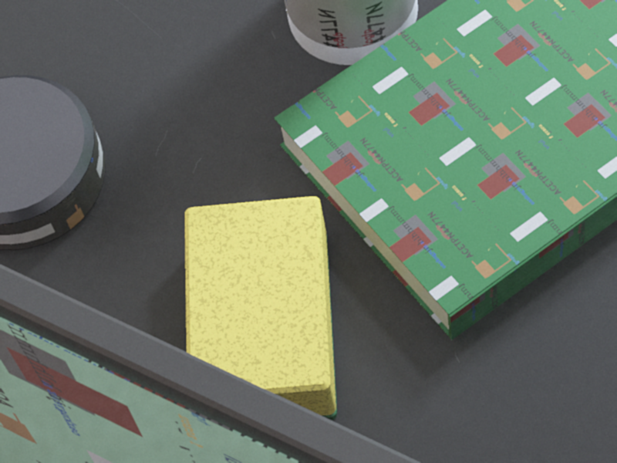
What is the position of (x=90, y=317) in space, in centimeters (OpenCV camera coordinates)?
(-4.5, 1.8, 35.4)

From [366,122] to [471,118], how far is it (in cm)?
5.1

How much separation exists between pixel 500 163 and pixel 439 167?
2.9 centimetres

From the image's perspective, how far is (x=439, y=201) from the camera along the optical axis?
81.4 centimetres

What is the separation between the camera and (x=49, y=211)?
0.829 m

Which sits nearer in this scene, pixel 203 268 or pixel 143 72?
pixel 203 268

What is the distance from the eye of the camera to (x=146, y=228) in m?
0.853

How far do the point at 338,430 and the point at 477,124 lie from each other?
0.509 metres

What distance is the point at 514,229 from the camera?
80.3cm

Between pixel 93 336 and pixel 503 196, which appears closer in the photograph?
pixel 93 336

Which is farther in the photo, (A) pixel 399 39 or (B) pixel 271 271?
(A) pixel 399 39

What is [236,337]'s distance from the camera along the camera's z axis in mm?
777

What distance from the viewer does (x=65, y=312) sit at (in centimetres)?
35.5

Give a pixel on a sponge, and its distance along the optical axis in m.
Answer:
(263,297), 0.785 m

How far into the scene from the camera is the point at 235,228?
80.3 cm

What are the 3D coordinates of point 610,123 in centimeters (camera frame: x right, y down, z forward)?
(14.4, -5.1, 82.4)

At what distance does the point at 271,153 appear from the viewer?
866mm

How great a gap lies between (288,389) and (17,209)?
0.164 m
